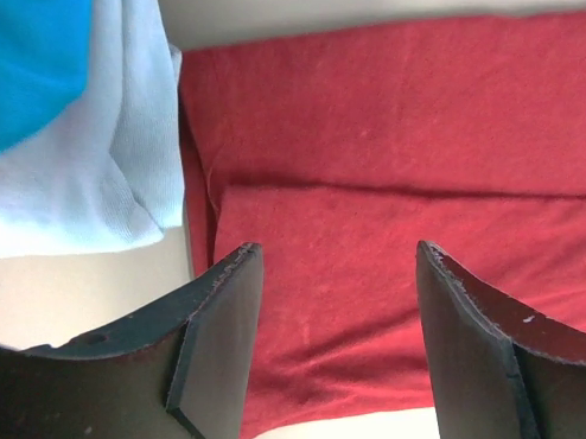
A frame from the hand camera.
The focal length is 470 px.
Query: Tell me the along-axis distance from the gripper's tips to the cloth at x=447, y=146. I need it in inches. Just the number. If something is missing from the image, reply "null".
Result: 2.4
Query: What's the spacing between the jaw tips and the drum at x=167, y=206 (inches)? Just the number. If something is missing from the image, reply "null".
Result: null
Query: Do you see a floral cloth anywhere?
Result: no
